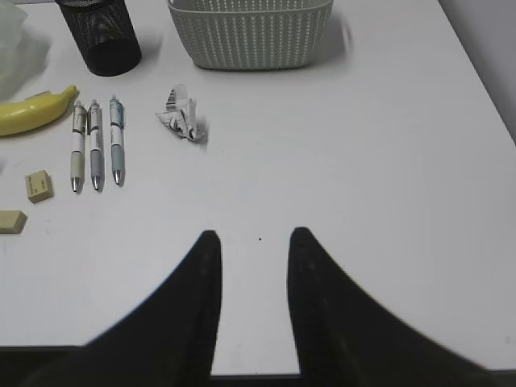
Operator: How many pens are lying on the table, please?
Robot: Three pens.
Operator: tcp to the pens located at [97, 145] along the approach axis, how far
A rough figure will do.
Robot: ~13 inches
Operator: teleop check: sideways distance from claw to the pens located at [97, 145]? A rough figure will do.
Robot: 7 inches left
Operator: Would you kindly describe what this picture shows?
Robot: A robot gripper's two dark fingers reach over a white table that holds a grey basket, a black mesh container, a yellow banana, some pens, a crumpled piece of paper or tissue and two small tan blocks.
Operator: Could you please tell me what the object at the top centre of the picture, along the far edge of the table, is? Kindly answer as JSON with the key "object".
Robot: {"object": "grey basket"}
